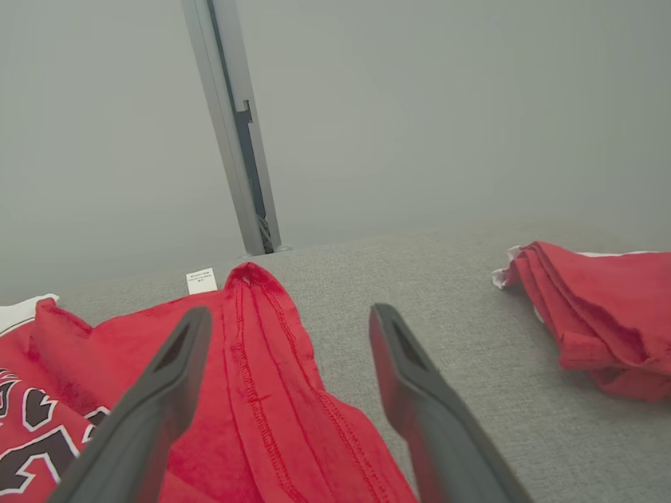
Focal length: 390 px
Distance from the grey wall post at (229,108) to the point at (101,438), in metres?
Roughly 0.639 meters.
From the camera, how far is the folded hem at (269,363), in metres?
Maybe 0.243 meters.
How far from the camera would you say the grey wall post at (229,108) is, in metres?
0.629 meters or so.
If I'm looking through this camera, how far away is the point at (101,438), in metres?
0.059 meters from the camera.
